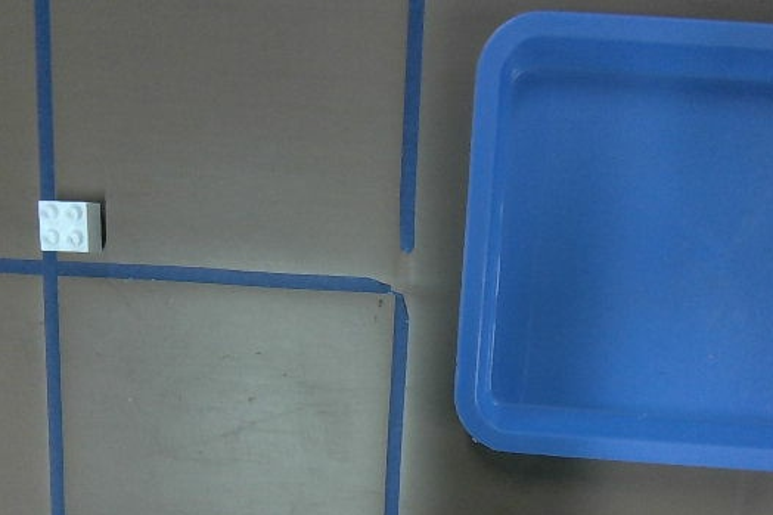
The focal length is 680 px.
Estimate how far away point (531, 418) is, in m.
0.461
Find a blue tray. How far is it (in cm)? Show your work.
Pixel: (667, 276)
Opposite edges: (661, 461), (689, 21)
Apparent size = √((689 − 661)² + (461 − 21)²) = 441 px
Physical size ≈ 26.7 cm
Distance from the camera = focal length × physical size / apparent size = 680 × 26.7 / 441 = 41.2 cm
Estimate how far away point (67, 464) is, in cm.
49.3
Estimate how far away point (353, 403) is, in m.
0.476
